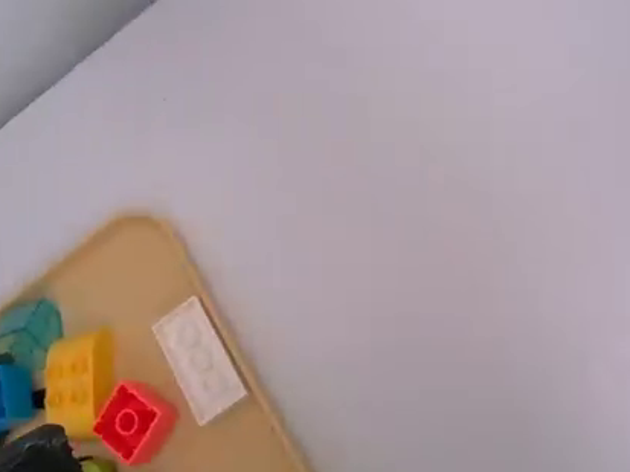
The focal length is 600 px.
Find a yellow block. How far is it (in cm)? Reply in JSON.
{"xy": [80, 381], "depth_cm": 33.4}
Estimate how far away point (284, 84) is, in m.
0.366
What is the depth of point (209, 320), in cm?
33.3
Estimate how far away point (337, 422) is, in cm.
31.2
